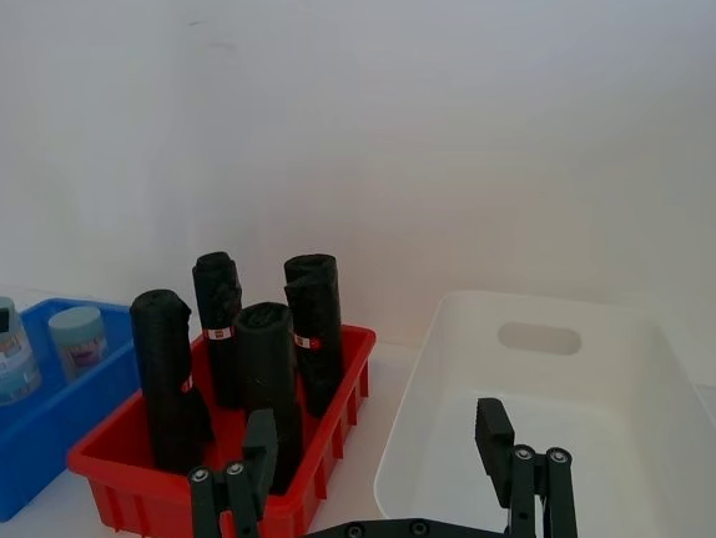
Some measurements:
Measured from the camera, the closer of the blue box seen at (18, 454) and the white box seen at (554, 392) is the blue box.
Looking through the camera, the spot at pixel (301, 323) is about 446mm away.
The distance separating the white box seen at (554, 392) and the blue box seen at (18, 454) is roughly 476mm.
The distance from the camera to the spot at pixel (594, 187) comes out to 488mm.
